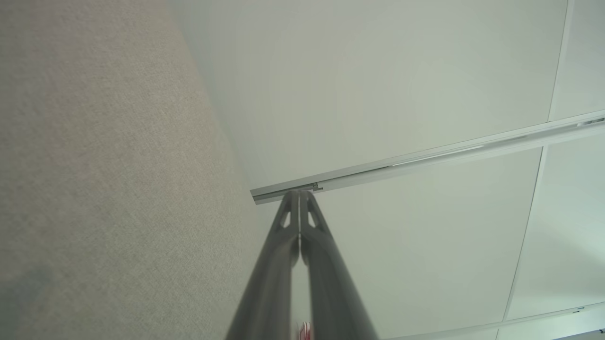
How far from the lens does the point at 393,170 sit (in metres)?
0.781

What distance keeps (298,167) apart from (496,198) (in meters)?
0.749

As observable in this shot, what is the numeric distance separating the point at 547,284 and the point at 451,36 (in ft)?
4.158

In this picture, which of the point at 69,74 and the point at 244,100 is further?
the point at 244,100

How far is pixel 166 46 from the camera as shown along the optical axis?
0.299 metres

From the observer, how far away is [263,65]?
62.3 centimetres

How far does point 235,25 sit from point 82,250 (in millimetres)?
620

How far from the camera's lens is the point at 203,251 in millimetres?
262

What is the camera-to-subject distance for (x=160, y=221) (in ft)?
0.690

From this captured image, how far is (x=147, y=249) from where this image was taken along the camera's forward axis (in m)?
0.189

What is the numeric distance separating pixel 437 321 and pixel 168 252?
1422mm

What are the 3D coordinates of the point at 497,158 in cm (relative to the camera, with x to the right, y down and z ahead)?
(65.9, -7.6, 76.3)

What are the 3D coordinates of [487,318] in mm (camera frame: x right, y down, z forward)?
(957, 719, 1151)

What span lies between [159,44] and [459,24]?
2.245ft

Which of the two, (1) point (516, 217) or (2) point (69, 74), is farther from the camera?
(1) point (516, 217)

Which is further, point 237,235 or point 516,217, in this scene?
point 516,217

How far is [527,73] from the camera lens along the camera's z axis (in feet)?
2.007

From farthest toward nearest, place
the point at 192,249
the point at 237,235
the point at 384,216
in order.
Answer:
the point at 384,216
the point at 237,235
the point at 192,249

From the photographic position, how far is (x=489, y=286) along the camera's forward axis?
1.063 metres

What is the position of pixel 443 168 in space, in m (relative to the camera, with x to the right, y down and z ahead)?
(0.479, -0.040, 0.779)

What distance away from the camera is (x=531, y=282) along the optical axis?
3.442 ft

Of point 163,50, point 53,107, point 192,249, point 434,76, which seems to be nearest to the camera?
point 53,107

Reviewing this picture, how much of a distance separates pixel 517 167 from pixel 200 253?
101.5 cm
